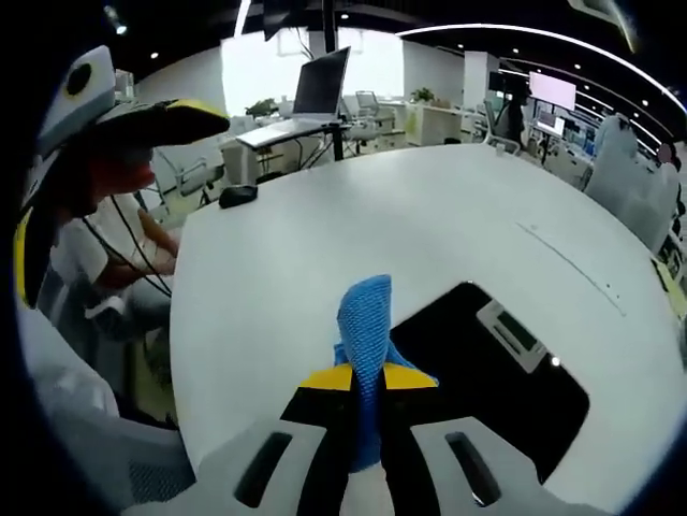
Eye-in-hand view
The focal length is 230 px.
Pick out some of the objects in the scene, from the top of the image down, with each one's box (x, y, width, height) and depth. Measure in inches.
- laptop: [236, 47, 114, 102]; 23.9 in
- computer monitor: [293, 47, 57, 69]; 22.8 in
- green potted plant: [411, 87, 24, 16]; 123.1 in
- gray office chair: [355, 90, 25, 27]; 127.2 in
- green potted plant: [246, 98, 32, 20]; 78.4 in
- gray office chair: [484, 100, 38, 55]; 56.0 in
- gray office chair: [155, 148, 69, 49]; 62.1 in
- black computer mouse: [219, 185, 39, 24]; 17.1 in
- black digital scale: [391, 283, 198, 200]; 6.7 in

